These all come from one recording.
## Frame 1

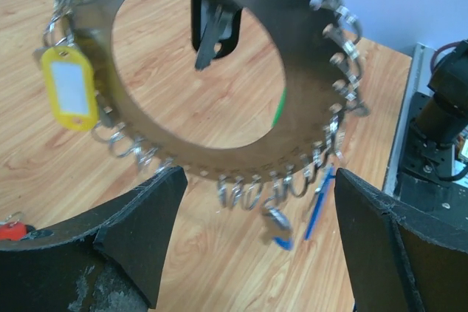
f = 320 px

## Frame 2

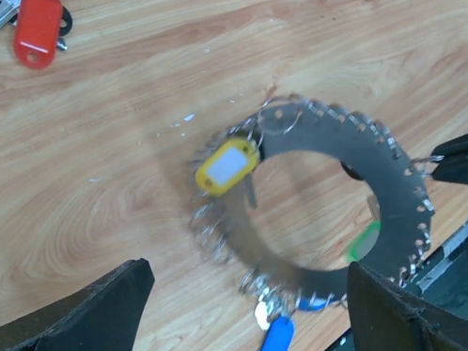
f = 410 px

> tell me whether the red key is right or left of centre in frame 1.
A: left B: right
A
